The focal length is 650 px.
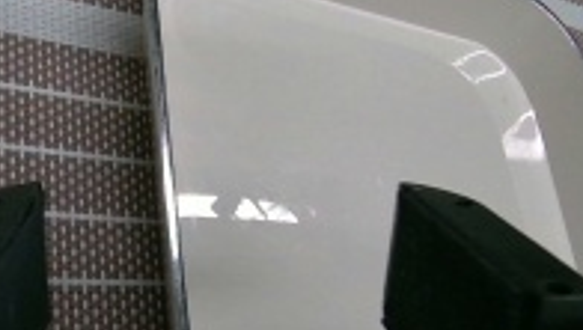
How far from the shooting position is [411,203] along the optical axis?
0.324ft

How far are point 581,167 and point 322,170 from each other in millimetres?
94

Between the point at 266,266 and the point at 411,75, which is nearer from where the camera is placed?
the point at 266,266

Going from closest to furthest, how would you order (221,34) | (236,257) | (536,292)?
1. (536,292)
2. (236,257)
3. (221,34)

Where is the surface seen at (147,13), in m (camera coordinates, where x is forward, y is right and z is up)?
(0.120, -0.027, 0.028)

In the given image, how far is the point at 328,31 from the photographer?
17.6 cm

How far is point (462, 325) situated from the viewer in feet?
0.285

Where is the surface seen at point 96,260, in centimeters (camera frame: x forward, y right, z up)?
(11.6, -3.6, -1.8)

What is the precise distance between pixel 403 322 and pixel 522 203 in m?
0.110

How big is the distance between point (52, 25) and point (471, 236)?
0.300 ft

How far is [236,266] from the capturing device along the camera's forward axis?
132 mm

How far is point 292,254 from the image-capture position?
0.142m

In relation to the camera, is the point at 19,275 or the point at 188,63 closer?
the point at 19,275

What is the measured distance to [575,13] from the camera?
0.849 ft

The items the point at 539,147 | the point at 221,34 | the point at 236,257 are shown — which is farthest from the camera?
the point at 539,147

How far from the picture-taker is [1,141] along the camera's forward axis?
113mm

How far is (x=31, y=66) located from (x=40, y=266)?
0.169ft

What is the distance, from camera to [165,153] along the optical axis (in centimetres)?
11.3

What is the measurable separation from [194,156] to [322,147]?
0.118ft

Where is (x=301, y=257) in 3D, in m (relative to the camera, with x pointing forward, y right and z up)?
(0.143, 0.002, -0.020)

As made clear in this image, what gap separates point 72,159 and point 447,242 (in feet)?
0.233

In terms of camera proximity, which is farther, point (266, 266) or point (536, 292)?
point (266, 266)

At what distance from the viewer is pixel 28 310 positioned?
0.081 meters
